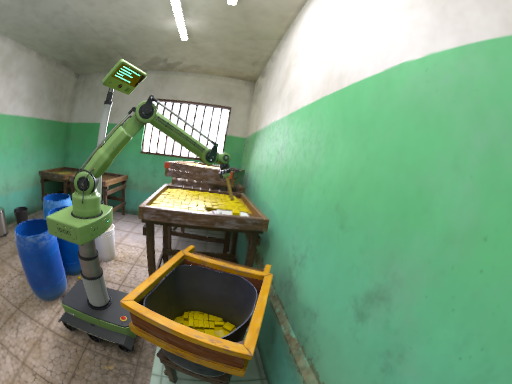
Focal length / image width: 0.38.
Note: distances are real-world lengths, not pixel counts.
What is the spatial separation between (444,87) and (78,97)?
4852 millimetres

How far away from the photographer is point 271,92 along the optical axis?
71.39 inches

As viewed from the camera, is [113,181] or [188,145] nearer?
[188,145]

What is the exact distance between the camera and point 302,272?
790 millimetres

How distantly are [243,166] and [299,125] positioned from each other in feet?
6.752

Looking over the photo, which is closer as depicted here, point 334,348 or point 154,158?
point 334,348

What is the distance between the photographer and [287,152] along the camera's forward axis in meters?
1.185

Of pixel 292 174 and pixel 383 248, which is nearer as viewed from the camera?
pixel 383 248

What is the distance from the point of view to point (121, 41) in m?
1.578

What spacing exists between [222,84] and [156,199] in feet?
8.539

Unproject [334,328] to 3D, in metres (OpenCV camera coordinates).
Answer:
(0.259, 0.450, 0.493)

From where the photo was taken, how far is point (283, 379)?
630mm

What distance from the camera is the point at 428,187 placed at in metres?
0.295

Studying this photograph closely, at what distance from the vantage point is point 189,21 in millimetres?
1394

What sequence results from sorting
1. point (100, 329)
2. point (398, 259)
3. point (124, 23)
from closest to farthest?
1. point (398, 259)
2. point (100, 329)
3. point (124, 23)

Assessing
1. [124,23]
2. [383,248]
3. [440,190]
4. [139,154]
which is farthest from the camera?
[139,154]

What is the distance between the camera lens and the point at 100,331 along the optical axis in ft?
2.361

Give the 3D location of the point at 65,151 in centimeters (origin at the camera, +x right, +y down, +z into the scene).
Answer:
(-392.3, -83.4, 255.5)

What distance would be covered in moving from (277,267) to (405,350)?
2.899ft

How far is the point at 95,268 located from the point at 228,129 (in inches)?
112.66

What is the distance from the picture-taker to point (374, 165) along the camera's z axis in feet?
1.550

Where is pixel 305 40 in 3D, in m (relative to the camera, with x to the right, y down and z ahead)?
(0.339, -1.038, 1.016)

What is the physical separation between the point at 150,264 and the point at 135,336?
1.789 feet
